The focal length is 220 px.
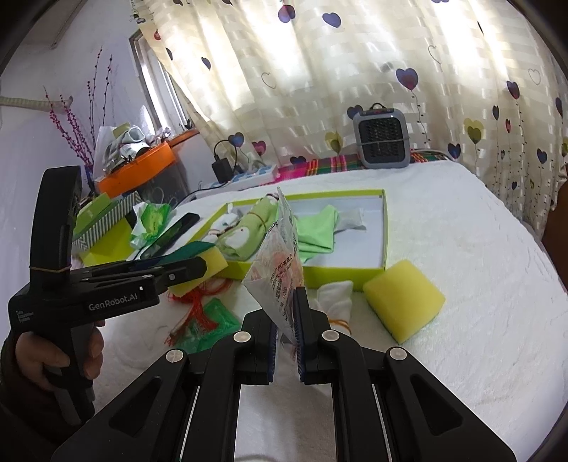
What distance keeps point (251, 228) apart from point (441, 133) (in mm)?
548

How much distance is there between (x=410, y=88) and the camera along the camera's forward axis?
39.4 cm

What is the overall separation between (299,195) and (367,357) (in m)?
0.28

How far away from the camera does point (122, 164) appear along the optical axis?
0.49 meters

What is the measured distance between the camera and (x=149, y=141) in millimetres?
577

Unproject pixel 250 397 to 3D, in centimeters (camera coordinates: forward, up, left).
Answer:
(14.1, -12.9, 2.6)

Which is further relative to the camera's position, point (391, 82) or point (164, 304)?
point (391, 82)

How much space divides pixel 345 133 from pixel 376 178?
0.713 ft

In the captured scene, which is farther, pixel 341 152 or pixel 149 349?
pixel 341 152

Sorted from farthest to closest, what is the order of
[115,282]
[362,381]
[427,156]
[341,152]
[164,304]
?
[341,152], [427,156], [164,304], [115,282], [362,381]

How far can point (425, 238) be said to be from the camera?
0.22m

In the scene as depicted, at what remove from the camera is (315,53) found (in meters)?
0.40

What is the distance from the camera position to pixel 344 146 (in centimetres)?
54.9

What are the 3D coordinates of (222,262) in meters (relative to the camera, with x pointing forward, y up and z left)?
(0.192, -0.022, 0.055)

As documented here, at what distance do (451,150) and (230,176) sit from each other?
2.070 feet

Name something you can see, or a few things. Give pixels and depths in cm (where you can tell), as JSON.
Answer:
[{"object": "fluffy white cover", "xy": [461, 248], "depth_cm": 18.8}, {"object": "crinkly clear packet", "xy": [279, 263]}, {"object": "plain yellow sponge block", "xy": [403, 300], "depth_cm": 14.3}]

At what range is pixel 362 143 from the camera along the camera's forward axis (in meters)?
0.41

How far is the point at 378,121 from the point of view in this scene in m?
0.37
